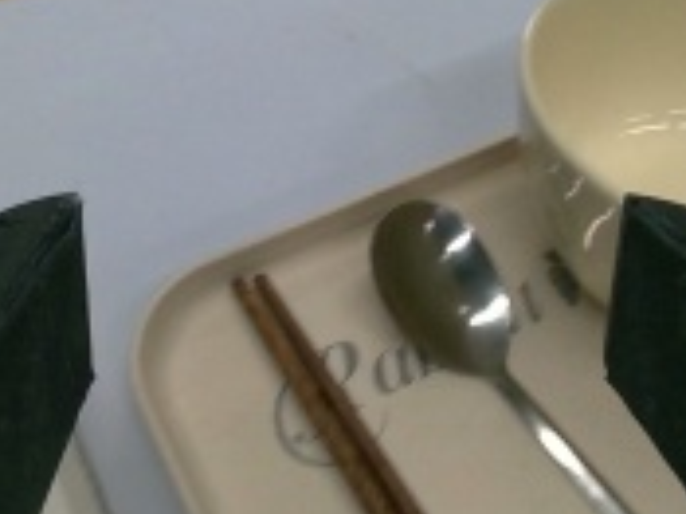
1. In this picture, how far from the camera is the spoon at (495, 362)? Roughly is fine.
0.24 metres
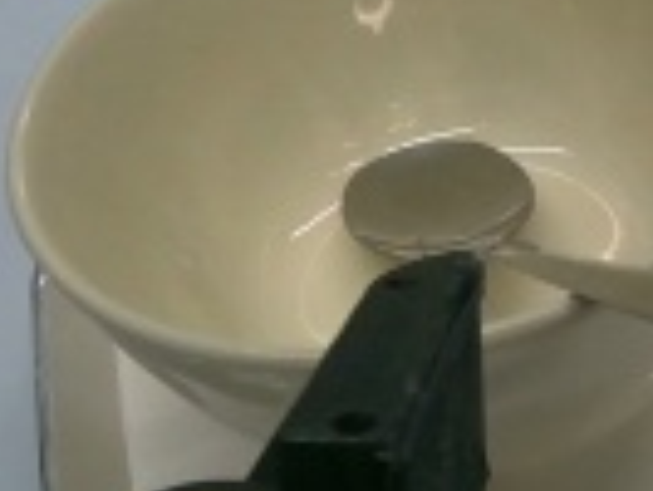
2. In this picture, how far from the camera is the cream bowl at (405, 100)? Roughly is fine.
0.23 metres
